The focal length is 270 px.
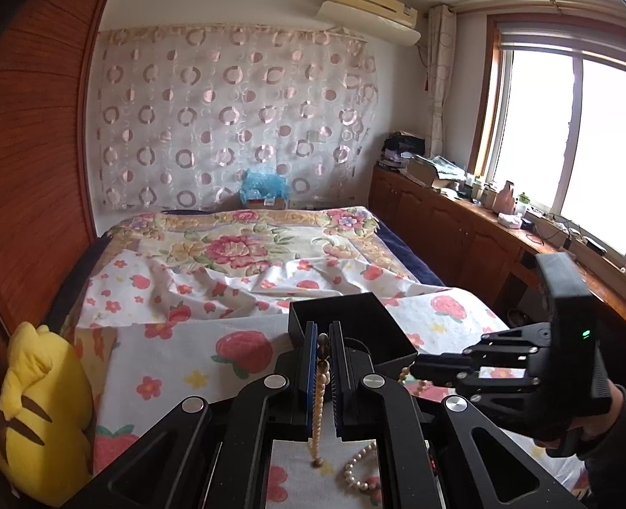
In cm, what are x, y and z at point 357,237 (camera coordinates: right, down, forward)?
(23.3, -8.8, 136.3)

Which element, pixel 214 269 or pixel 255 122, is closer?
pixel 214 269

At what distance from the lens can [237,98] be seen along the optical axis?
165.9 centimetres

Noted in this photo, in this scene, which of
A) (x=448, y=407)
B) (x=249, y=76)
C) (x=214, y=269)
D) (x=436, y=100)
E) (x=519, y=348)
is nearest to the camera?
(x=448, y=407)

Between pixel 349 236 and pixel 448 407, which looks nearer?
pixel 448 407

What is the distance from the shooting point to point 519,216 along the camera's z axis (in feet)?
4.037

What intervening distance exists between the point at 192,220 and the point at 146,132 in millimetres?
984

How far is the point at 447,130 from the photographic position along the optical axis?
1.876 metres

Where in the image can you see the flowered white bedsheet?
(186, 353)

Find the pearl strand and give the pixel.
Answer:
(317, 406)

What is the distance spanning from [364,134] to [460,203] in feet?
3.474

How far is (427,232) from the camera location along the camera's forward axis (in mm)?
1751

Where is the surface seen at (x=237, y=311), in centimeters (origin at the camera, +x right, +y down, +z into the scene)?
(-19.8, 14.6, 65.8)

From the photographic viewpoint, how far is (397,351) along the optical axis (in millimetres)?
318

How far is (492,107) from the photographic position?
146.8 centimetres

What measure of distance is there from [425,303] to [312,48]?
205.0 centimetres

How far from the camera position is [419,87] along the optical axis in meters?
1.999

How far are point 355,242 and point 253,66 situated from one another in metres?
1.506

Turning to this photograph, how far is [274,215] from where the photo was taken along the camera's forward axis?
142.5 cm
